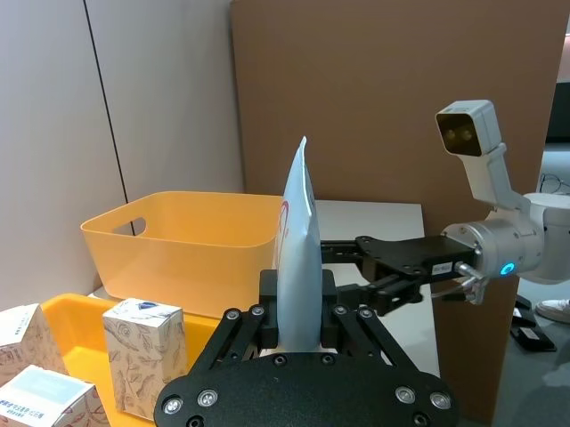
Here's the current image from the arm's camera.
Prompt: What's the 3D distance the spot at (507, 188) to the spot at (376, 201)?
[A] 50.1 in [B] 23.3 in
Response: B

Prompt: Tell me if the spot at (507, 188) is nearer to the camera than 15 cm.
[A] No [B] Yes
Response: A

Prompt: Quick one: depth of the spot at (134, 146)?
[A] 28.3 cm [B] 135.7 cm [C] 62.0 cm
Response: C

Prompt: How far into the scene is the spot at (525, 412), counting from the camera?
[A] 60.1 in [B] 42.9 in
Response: B

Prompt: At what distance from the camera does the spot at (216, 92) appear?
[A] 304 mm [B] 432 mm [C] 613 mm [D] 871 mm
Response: D

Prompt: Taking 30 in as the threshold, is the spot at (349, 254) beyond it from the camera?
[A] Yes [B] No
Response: B

